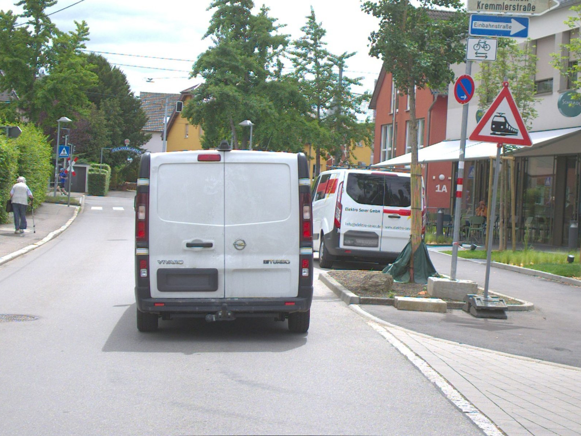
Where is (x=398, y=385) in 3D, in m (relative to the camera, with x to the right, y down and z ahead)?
(0.88, 1.35, 10.08)

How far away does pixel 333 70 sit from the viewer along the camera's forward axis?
238 feet

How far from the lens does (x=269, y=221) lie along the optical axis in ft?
40.4

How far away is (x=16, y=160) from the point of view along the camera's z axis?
3410cm

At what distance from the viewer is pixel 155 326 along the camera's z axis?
12.8 metres

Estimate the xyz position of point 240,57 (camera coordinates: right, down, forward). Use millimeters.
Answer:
(-2573, -8202, 64183)

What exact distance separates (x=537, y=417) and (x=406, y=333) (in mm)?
4769

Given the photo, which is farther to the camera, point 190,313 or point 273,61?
point 273,61

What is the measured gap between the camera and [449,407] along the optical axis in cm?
916

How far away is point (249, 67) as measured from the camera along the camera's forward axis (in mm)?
57313

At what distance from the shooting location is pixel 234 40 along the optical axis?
57139 mm

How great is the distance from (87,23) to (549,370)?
5824cm

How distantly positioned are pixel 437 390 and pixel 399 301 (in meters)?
6.31

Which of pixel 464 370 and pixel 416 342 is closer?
pixel 464 370

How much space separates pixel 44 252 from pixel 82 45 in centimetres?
4127

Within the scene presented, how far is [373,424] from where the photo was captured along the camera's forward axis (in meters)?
8.53

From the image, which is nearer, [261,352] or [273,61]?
[261,352]

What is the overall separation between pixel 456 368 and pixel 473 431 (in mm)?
2973

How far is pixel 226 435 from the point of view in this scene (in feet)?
26.2

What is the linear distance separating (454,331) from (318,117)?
53850mm

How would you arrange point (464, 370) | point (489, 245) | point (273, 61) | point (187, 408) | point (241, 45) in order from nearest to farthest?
1. point (187, 408)
2. point (464, 370)
3. point (489, 245)
4. point (241, 45)
5. point (273, 61)

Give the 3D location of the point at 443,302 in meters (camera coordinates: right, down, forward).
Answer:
(1.98, 1.08, 16.17)

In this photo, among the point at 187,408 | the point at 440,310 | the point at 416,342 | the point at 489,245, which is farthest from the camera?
the point at 489,245
